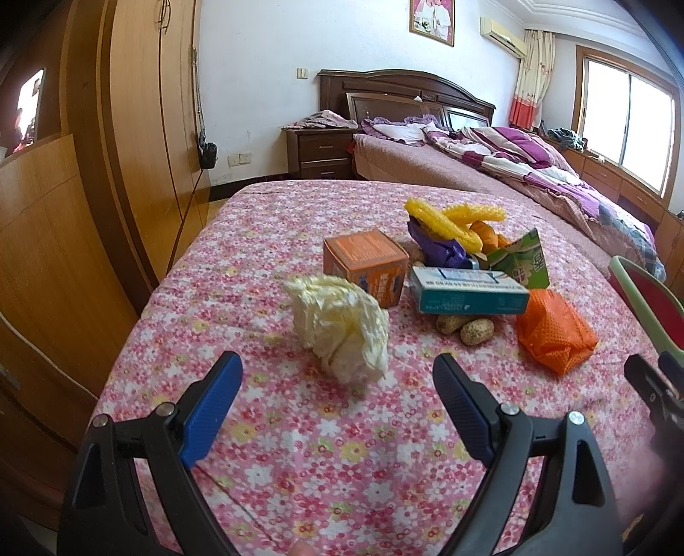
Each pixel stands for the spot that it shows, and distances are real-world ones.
straight-line distance pixel (137, 406) to pixel (193, 103): 160 cm
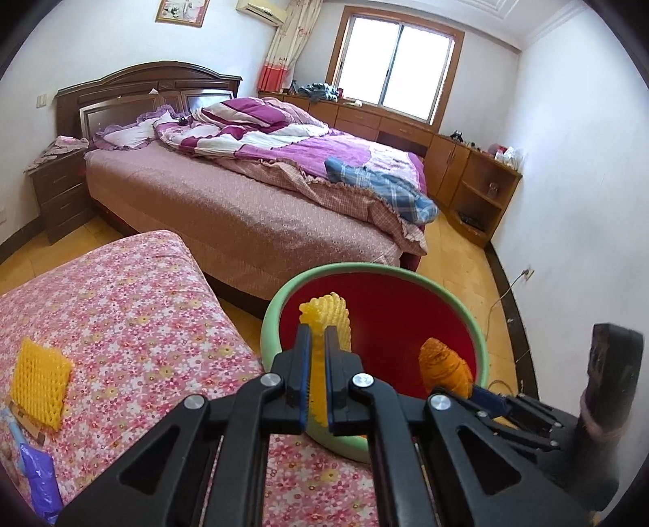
straight-line distance pixel (506, 334) to pixel (401, 208): 115 cm
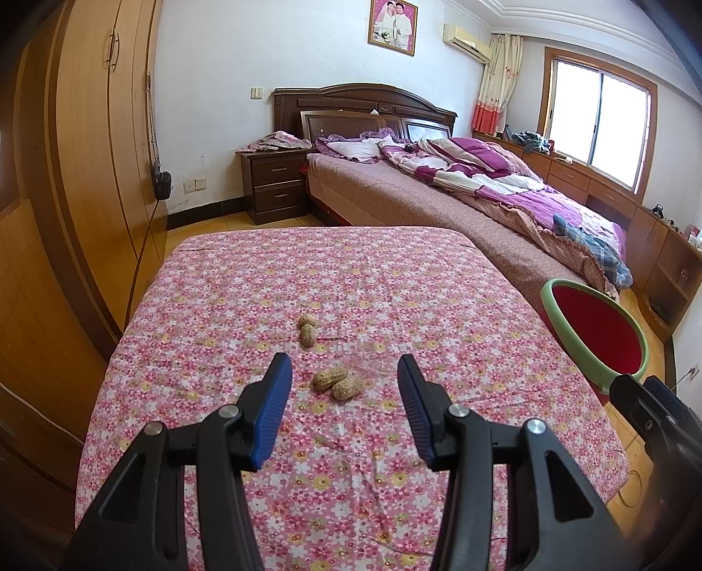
straight-line distance pixel (501, 355) to pixel (557, 343): 10 cm
